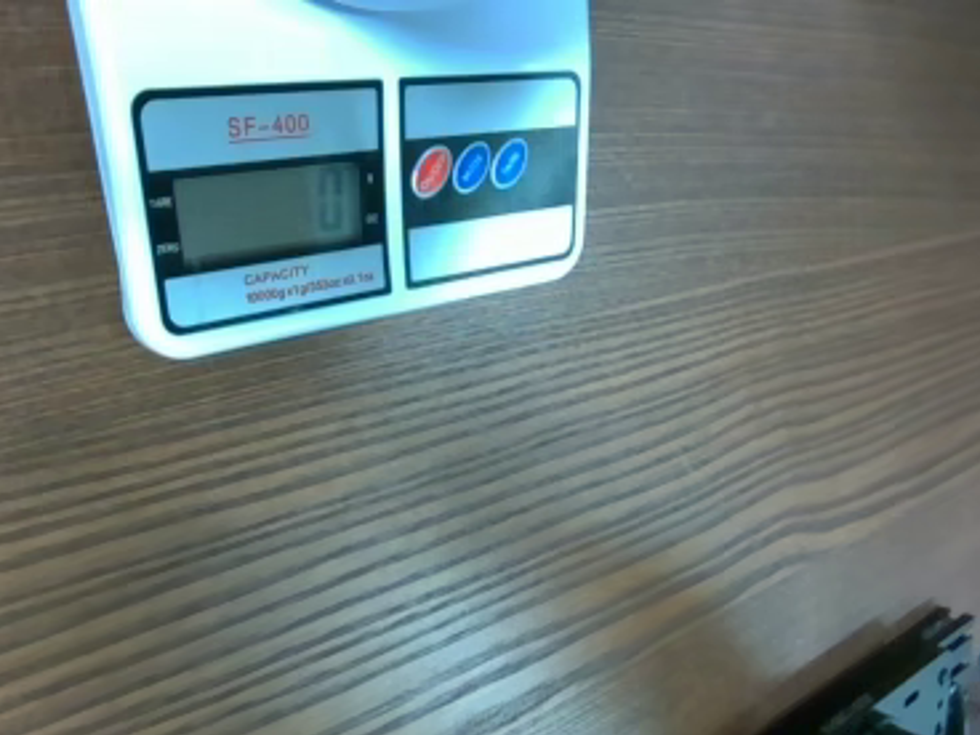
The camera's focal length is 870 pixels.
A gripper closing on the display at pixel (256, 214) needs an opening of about 2.0 centimeters.
